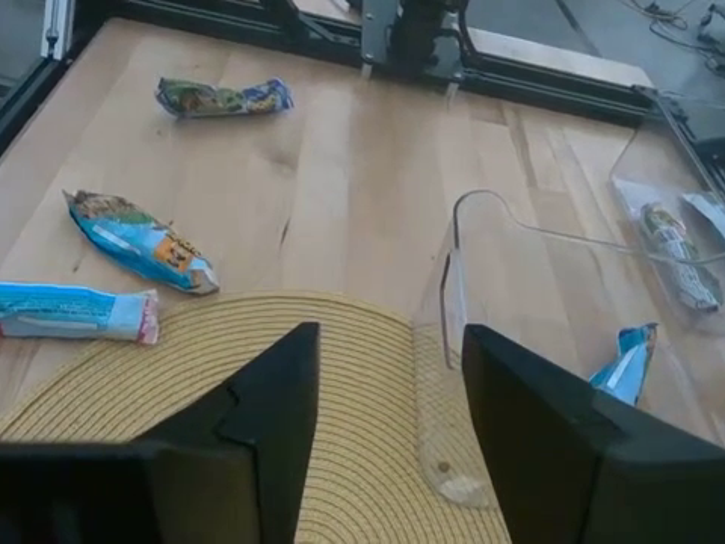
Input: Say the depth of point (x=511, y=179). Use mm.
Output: 515 mm
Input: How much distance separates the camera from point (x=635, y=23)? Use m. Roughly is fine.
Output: 3.66 m
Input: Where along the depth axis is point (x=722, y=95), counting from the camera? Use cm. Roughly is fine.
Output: 315 cm
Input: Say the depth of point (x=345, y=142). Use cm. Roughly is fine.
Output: 49 cm
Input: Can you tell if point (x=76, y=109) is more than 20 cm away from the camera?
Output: yes
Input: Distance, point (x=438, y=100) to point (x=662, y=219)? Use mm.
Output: 273 mm
